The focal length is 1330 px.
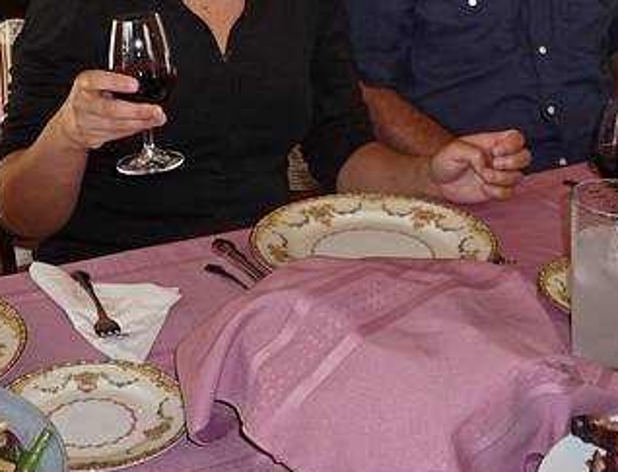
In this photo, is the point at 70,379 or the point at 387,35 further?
the point at 387,35

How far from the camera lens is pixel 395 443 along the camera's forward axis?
104 centimetres

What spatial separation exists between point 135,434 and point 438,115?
1.42m

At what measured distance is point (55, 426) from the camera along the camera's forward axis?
112 centimetres

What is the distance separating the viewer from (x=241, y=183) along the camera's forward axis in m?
2.09

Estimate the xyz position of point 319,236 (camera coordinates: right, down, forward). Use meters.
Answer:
(0.01, 0.00, 1.62)

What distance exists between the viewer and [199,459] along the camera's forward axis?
116cm

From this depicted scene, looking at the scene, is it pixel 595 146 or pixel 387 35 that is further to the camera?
pixel 387 35

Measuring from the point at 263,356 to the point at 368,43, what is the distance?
4.60ft

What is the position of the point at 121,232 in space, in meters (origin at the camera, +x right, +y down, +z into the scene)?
(-0.29, -0.01, 2.05)

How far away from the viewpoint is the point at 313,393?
42.5 inches

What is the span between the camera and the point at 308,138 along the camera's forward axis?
2.22 m

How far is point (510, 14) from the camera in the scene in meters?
2.43

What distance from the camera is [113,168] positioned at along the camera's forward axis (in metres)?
2.03

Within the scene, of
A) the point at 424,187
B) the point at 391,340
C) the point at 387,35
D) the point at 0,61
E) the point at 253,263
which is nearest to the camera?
the point at 391,340

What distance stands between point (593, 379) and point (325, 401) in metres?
0.24

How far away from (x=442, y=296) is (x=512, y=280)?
110mm

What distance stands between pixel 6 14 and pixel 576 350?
116 centimetres

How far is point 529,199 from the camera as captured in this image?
1.77 metres

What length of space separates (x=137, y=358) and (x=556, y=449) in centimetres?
45

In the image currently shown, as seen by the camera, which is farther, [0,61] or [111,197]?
[0,61]

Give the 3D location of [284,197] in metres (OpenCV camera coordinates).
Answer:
(-0.04, -0.06, 2.13)

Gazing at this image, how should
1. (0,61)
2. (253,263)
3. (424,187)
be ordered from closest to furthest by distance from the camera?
(253,263) → (424,187) → (0,61)
